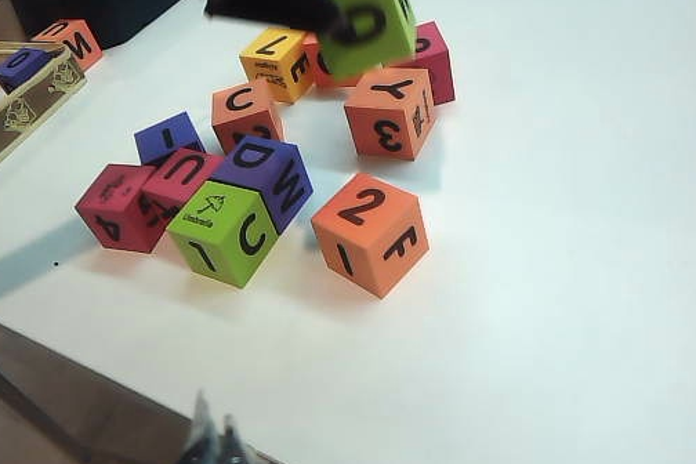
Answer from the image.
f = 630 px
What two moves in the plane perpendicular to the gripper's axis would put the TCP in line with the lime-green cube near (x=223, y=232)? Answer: Aligning the claw with the lime-green cube near (x=223, y=232) in the gripper's frame takes 1.3 in left and 6.4 in down.
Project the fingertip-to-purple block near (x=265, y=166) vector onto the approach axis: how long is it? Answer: Projected onto the approach axis, the distance from the fingertips to the purple block near (x=265, y=166) comes to 13.3 in.
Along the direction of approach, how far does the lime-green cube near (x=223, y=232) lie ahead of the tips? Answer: Depth-wise, along the approach, the lime-green cube near (x=223, y=232) lies in front of the fingers by 11.2 in.
